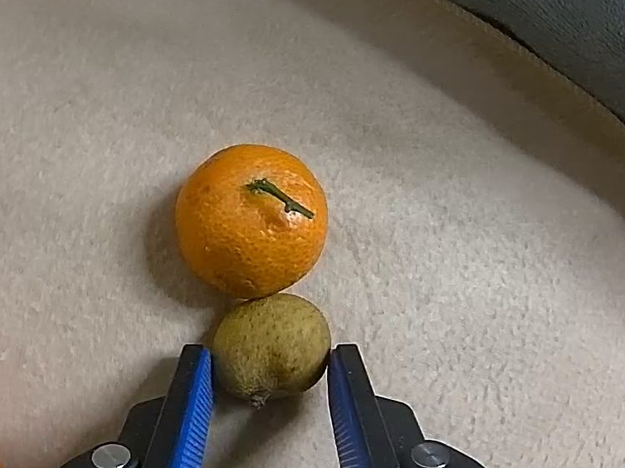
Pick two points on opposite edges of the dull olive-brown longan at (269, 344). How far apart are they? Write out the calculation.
True size: about 2.3 cm
Opposite edges: (259, 299), (282, 396)
Size in pixels = sqrt((282 - 259)^2 + (396 - 299)^2) = 100 px
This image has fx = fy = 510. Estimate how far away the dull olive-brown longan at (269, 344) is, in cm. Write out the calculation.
Distance = focal length * true size / size in pixels = 510 * 2.3 / 100 = 11.7 cm
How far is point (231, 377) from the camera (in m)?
0.112
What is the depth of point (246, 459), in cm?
11.6
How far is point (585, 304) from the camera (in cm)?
12.8
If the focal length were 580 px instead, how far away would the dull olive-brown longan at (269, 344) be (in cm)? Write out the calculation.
Distance = focal length * true size / size in pixels = 580 * 2.3 / 100 = 13.3 cm
